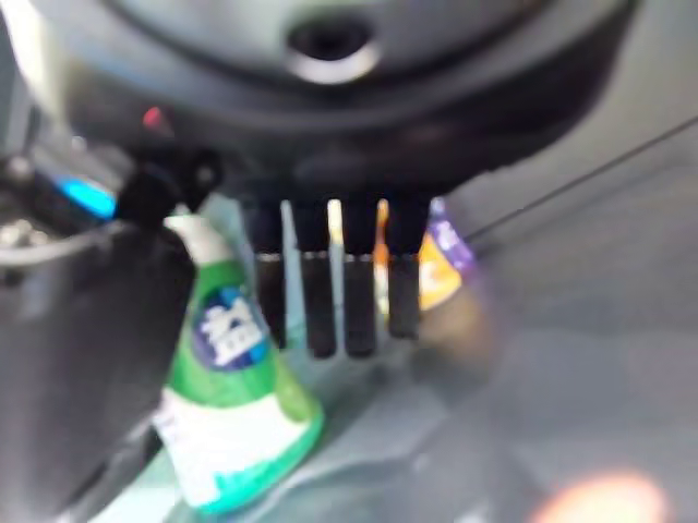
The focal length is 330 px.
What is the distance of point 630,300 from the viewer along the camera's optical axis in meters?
0.073

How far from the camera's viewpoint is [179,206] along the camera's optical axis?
0.071 metres

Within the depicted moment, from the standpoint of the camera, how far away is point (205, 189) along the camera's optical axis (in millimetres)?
71

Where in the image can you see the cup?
(235, 426)

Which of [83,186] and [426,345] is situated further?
[426,345]

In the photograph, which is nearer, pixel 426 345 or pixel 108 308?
pixel 108 308

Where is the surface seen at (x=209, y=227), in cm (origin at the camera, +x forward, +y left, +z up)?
(11.4, 4.8, 1.6)

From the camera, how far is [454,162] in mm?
63

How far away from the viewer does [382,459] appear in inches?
2.90

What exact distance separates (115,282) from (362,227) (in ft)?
0.217

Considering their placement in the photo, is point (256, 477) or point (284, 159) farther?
point (256, 477)

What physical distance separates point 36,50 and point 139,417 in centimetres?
7.5

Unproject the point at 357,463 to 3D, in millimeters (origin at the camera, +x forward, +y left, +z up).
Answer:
(77, -2, -45)

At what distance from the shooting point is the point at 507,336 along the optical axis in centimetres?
9.0

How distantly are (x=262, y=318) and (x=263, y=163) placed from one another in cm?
6.3

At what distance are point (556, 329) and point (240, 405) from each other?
3.62 inches

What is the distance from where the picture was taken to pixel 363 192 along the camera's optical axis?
0.252ft

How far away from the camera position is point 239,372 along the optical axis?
0.344 ft
